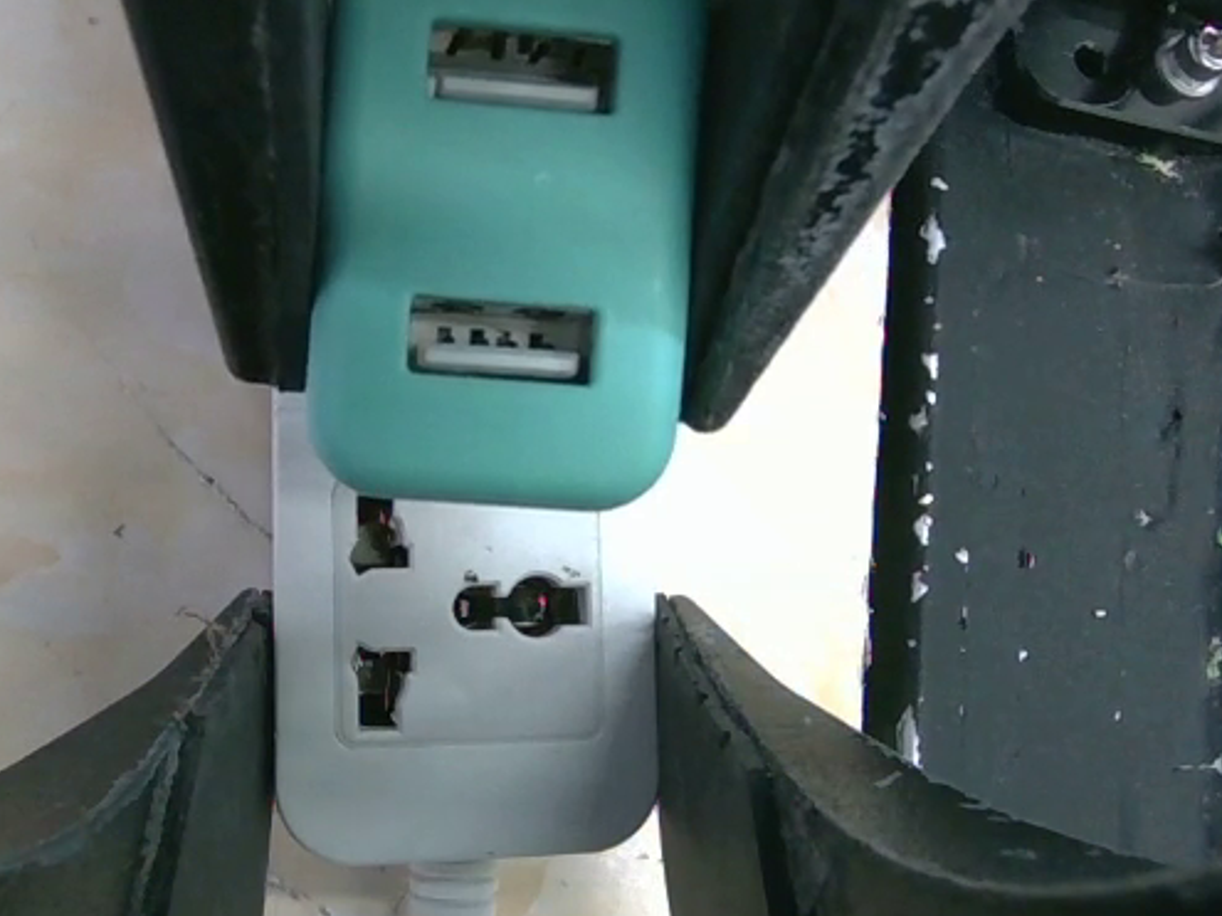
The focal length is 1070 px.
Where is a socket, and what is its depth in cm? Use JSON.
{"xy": [465, 719], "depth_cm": 13.1}
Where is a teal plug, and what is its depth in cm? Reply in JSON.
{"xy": [517, 16], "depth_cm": 6.9}
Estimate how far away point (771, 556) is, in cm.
17.8
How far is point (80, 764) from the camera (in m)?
0.087
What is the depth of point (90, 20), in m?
0.175
